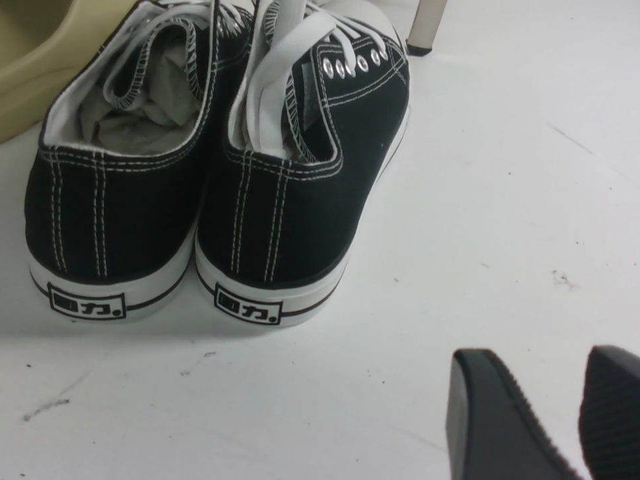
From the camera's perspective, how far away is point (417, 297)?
0.922 ft

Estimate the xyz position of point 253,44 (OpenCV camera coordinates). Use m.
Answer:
(-0.027, -0.078, 0.241)

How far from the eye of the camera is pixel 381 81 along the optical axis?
0.876 ft

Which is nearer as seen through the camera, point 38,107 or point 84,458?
point 84,458

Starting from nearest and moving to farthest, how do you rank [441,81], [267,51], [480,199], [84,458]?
[84,458] < [267,51] < [480,199] < [441,81]

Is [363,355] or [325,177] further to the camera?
[363,355]

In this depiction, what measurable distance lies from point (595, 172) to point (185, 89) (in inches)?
9.56

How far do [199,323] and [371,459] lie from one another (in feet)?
0.299

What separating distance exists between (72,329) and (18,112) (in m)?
0.148

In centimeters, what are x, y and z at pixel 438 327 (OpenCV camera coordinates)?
(5.2, 3.9, 27.0)

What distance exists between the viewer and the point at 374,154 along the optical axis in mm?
262

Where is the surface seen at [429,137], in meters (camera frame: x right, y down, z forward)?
(0.067, -0.063, 0.375)

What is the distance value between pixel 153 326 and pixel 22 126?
161 millimetres

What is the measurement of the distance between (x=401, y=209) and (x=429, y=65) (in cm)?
16.4

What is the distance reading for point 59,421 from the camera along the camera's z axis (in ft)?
0.724

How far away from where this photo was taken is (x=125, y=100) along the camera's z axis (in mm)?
268

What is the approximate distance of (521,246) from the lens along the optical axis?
0.312 meters

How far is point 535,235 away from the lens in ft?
1.048

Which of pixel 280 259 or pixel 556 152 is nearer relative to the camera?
pixel 280 259

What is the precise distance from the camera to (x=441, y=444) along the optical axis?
0.755ft

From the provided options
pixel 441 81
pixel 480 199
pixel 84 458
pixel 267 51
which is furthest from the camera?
pixel 441 81

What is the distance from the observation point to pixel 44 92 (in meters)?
0.339

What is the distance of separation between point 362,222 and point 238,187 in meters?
0.110
